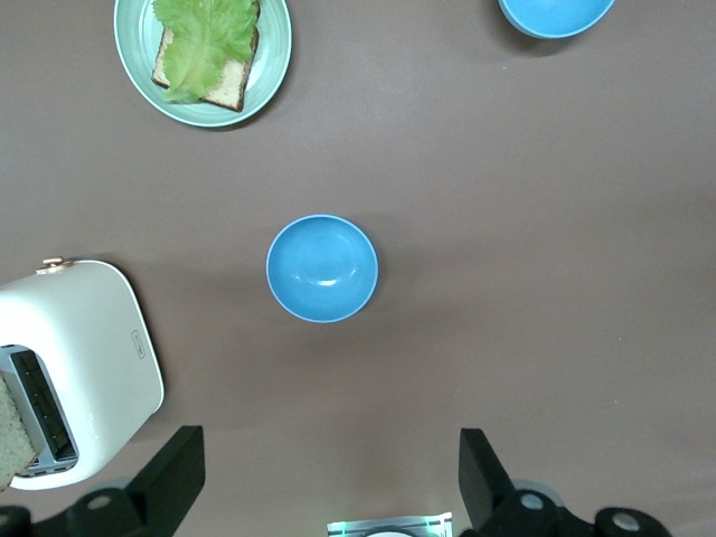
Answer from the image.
1. Please estimate how far the blue bowl at 321,270 lies ahead of the gripper tips along its pointing axis. Answer in a sentence.
Only counting the approach direction, the blue bowl at 321,270 is forward of the fingertip plane by 40.5 cm.
2. Please estimate how far the toaster at 78,365 lies ahead of the gripper tips along its pointing axis. Answer in a sentence.
Only counting the approach direction, the toaster at 78,365 is forward of the fingertip plane by 28.0 cm.
3. Left or right of the claw is the toaster at 78,365? Answer in a sentence.
Aligning the TCP with the toaster at 78,365 requires a shift to the left.
4. Say the move that gets the fingers lined up with the blue bowl at 321,270. Answer in a sentence.
Depth aside, aligning with the blue bowl at 321,270 needs a move of 4.2 cm left and 3.1 cm up.
